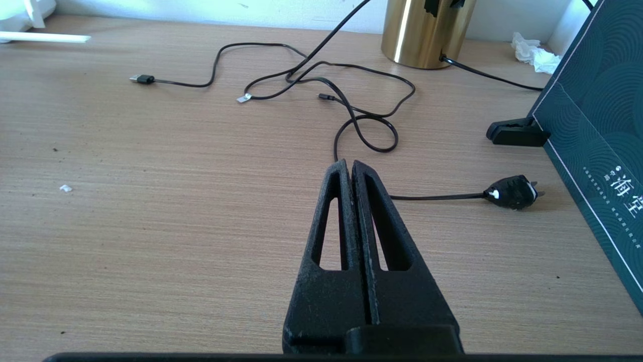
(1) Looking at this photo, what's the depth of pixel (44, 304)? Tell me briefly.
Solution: 23.5 centimetres from the camera.
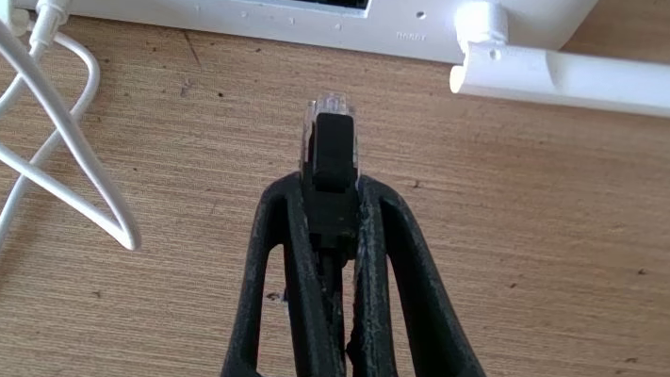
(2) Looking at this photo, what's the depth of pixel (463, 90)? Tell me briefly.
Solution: 17.3 centimetres from the camera.
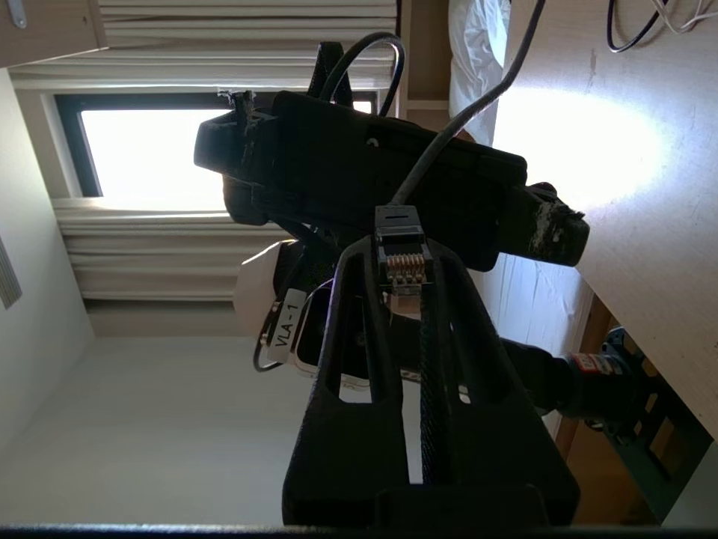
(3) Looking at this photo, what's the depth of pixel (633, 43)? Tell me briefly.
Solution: 53.4 centimetres from the camera.
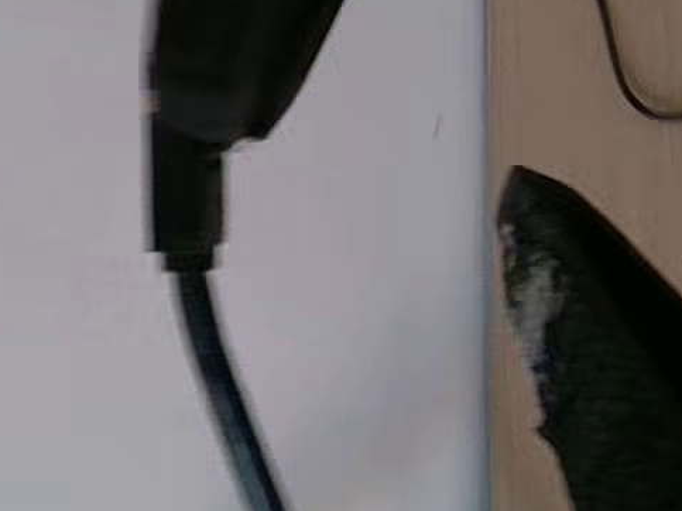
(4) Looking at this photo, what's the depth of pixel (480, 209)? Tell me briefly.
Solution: 53.2 centimetres from the camera.
